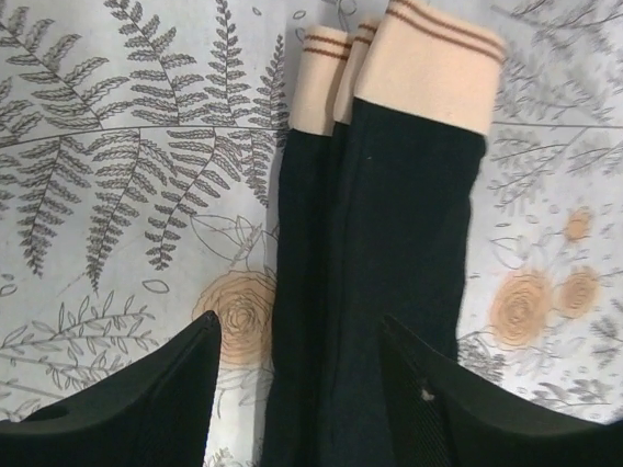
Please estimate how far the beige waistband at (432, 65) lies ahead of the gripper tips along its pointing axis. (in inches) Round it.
Roughly 3 inches ahead of the tips.
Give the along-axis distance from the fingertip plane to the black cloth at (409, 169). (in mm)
49 millimetres along the approach axis.
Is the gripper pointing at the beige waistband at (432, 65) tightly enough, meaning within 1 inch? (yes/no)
No.
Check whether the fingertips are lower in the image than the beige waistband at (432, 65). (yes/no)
Yes.
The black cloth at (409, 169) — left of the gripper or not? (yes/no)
No.
